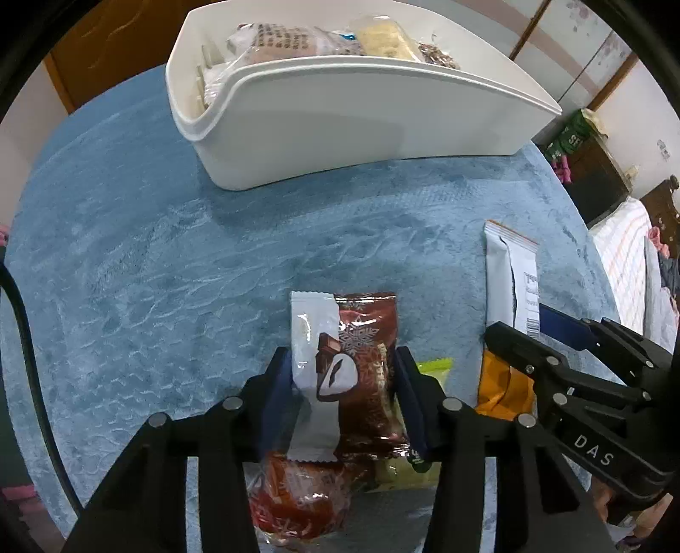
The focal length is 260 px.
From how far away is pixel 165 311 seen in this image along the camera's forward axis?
117mm

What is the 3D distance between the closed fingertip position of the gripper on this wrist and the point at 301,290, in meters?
0.04

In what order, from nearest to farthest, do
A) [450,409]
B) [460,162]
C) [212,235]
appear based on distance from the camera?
[450,409]
[212,235]
[460,162]

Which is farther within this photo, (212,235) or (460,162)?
(460,162)

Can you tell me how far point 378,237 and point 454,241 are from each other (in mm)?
52

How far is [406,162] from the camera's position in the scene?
0.17 metres

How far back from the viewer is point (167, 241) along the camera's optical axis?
0.419 ft

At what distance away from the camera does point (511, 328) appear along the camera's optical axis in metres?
0.12

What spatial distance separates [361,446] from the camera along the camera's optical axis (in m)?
0.10

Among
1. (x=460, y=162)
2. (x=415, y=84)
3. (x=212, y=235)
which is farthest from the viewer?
(x=460, y=162)

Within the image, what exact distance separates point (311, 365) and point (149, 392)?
0.09 metres

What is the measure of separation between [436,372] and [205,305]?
0.12 m

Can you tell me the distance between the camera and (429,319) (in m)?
0.14

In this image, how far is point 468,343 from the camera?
5.40 inches

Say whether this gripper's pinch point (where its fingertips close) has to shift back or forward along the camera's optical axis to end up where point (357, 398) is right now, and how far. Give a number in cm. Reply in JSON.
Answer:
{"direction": "back", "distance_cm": 2.7}

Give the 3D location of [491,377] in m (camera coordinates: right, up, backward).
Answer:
(0.090, -0.051, -0.127)

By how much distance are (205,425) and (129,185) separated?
0.18 m

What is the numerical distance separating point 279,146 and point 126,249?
113mm

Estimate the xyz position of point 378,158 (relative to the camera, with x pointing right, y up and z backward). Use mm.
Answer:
(28, 88, -159)

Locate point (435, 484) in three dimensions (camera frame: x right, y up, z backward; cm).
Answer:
(5.0, -10.1, -10.0)

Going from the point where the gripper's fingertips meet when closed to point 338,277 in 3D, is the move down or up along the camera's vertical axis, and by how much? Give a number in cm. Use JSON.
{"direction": "up", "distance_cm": 4.1}

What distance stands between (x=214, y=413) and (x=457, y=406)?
77 millimetres

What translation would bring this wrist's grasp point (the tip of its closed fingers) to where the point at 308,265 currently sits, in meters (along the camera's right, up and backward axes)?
(-0.015, 0.047, -0.006)

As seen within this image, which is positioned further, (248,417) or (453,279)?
(453,279)

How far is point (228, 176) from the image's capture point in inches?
4.90

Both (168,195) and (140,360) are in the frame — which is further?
(168,195)

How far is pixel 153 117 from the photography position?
157 millimetres
